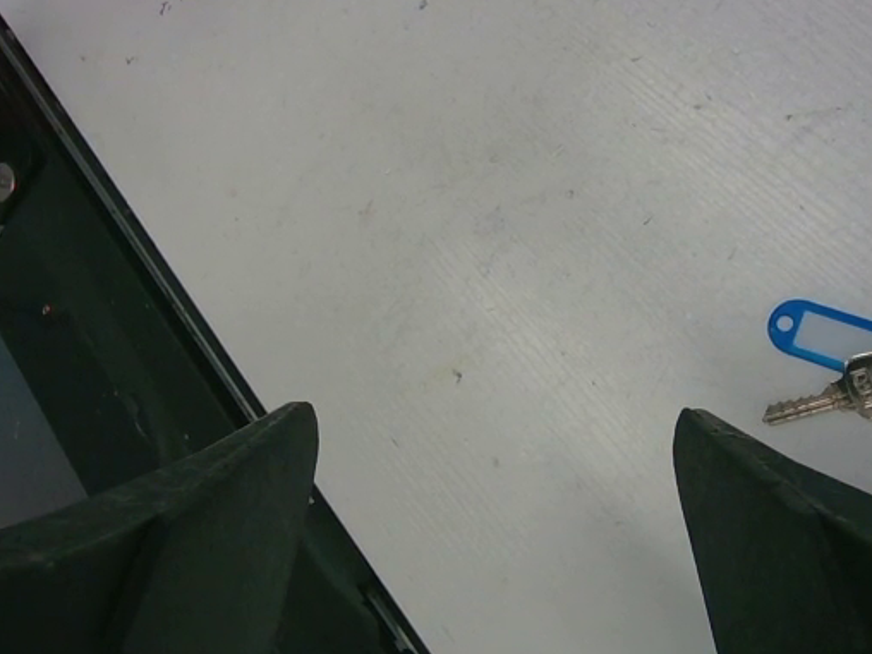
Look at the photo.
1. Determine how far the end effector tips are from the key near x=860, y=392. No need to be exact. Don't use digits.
one hundred seventy millimetres
